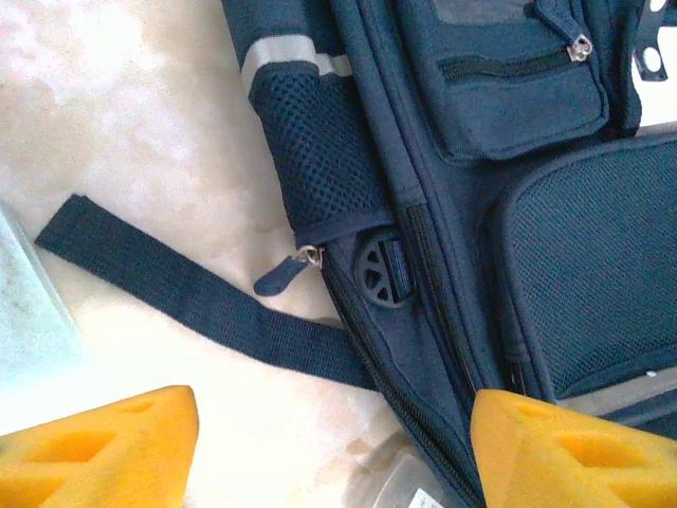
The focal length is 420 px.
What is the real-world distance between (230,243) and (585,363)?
162 millimetres

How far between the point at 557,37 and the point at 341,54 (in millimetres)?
127

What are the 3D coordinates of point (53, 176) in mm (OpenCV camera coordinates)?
(-111, -32, 165)

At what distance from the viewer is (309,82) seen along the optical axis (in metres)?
0.160

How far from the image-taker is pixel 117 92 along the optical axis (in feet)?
0.587

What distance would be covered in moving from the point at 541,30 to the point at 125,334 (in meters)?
0.246

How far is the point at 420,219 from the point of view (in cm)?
16.9

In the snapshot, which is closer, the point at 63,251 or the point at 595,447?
the point at 595,447

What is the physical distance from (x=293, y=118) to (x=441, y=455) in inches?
5.83

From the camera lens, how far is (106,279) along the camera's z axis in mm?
164

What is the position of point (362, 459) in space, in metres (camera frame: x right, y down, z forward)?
(0.015, 0.096, 0.196)

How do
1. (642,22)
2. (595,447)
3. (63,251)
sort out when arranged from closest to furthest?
(595,447), (63,251), (642,22)

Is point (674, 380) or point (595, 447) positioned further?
point (674, 380)

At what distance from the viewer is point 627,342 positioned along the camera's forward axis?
185mm

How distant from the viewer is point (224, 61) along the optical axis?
0.199 meters

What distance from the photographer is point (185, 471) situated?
86mm

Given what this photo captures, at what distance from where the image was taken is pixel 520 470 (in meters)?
0.070

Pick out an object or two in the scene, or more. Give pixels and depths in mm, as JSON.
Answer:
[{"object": "flat navy webbing strap", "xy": [190, 302], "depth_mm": 173}]
